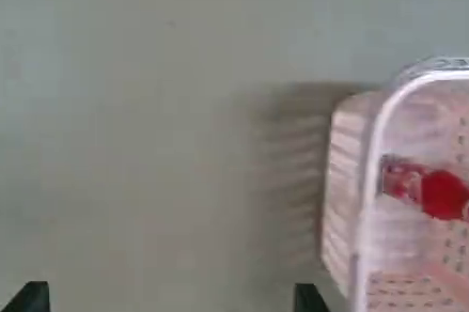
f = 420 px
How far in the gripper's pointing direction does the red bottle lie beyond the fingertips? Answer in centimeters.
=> about 24.5 centimetres
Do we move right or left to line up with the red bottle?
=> right
